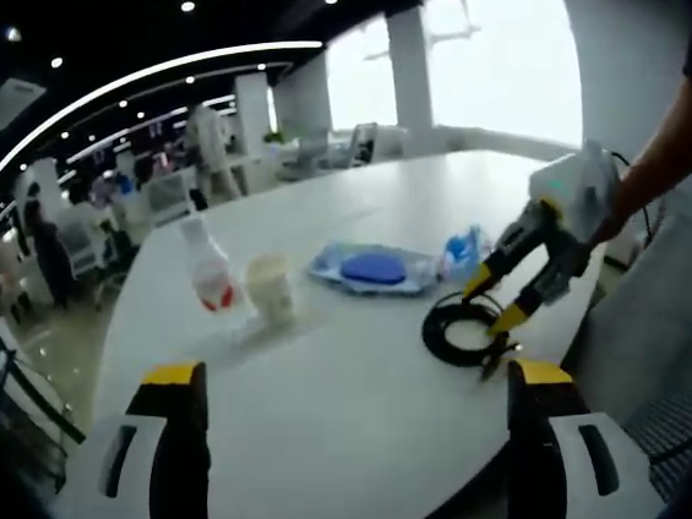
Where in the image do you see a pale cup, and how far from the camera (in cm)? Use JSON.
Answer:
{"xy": [273, 287], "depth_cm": 30.9}

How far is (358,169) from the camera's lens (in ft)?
4.15

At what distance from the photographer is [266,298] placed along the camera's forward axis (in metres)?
0.31

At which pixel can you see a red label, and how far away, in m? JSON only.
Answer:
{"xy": [225, 296], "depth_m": 0.285}

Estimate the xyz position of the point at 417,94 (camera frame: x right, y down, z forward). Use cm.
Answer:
(84.9, -200.3, 261.7)

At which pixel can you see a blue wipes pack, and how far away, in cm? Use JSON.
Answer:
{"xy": [375, 268], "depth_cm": 42.5}

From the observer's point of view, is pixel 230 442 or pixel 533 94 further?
pixel 533 94

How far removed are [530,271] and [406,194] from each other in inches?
20.65

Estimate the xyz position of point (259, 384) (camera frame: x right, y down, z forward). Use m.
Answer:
(-0.100, 0.143, 0.261)

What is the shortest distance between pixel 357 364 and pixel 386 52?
388.6 cm

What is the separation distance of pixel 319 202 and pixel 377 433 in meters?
0.73

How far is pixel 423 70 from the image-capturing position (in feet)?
7.77

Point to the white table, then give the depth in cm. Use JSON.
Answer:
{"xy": [357, 443], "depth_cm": 19.3}

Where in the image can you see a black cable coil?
(457,331)

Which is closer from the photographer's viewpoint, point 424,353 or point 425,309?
point 424,353

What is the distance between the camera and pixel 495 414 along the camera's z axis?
0.19m

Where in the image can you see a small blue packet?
(463, 251)

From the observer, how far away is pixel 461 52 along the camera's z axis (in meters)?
1.88

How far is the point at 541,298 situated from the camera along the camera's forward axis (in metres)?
0.19

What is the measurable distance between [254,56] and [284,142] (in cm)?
268.1

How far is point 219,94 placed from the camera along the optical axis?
188.75 inches

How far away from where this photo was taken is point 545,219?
0.20m

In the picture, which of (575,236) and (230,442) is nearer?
(575,236)
